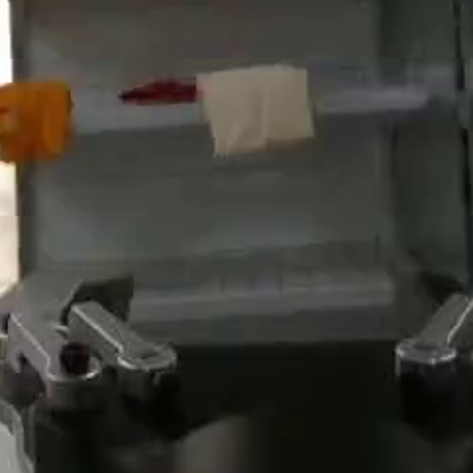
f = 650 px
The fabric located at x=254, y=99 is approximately nineteen centimetres in width.
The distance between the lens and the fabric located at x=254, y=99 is one hundred twenty-one centimetres.
